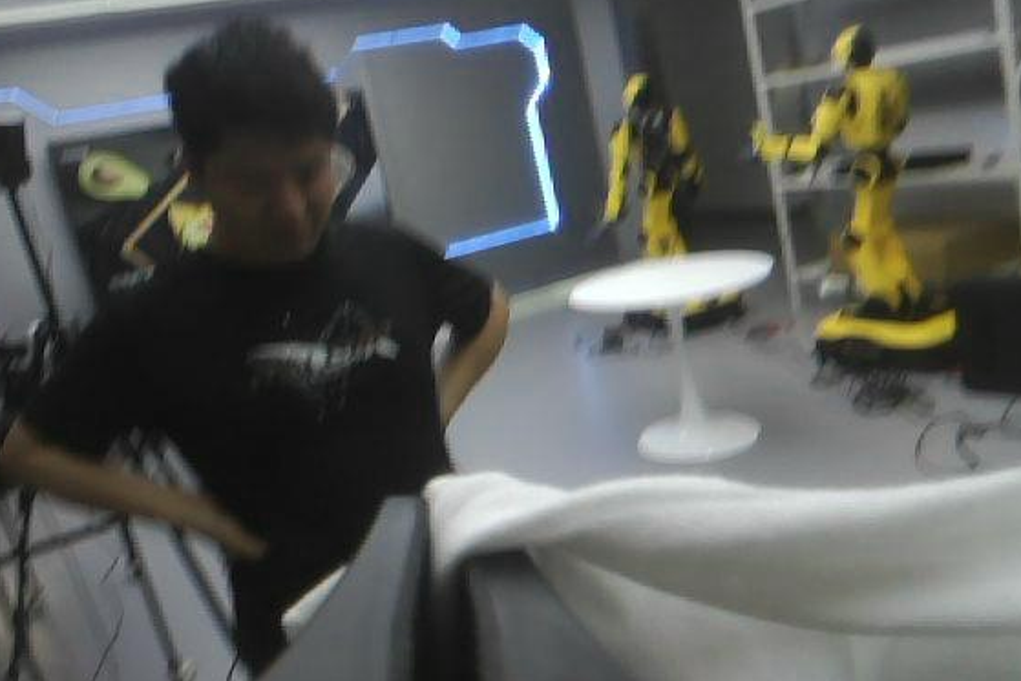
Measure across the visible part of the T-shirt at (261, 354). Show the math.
Actual size ≈ 44.5 cm
Edges: (135, 290), (446, 449)
Size in pixels = √((446 − 135)² + (449 − 290)²) = 349 px
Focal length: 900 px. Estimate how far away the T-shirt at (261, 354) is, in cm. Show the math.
Depth = focal length × actual size / size in pixels = 900 × 44.5 / 349 = 114.8 cm
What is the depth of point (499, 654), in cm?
7.9
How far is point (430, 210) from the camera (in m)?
4.77
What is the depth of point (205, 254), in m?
1.07
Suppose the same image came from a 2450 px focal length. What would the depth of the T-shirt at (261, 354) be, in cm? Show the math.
Depth = focal length × actual size / size in pixels = 2450 × 44.5 / 349 = 312.4 cm
